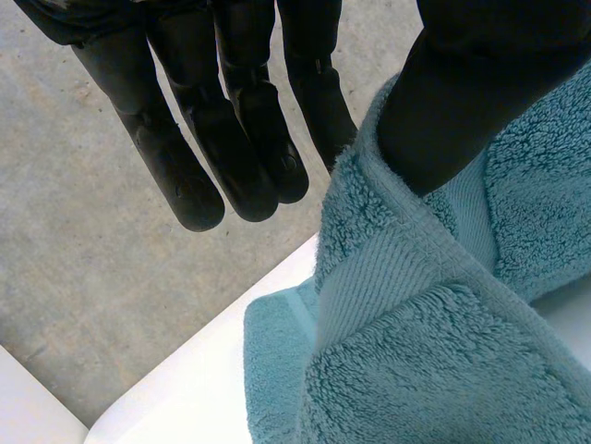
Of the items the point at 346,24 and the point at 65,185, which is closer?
the point at 65,185

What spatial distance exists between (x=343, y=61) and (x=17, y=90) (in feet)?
1.75

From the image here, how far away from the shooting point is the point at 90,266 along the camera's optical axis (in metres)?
0.56

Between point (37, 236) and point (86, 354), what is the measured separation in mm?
198

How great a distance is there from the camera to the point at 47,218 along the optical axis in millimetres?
545

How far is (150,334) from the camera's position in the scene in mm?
592

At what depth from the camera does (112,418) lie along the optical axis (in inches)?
20.30

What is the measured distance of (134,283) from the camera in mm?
582

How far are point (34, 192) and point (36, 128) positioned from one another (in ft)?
0.32

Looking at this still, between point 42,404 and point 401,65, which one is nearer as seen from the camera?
point 42,404

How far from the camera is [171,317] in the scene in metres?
0.60

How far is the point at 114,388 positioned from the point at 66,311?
0.474 feet

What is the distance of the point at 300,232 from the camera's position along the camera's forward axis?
662 mm

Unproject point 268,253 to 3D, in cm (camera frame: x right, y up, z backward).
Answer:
(-5.0, -5.1, -64.5)

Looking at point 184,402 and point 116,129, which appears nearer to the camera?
point 184,402

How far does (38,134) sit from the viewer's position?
1.768 ft

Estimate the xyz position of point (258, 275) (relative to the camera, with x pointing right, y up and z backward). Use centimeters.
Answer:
(-6.7, -8.8, -64.0)

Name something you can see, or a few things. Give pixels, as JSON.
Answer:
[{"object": "towel", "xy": [443, 305]}]
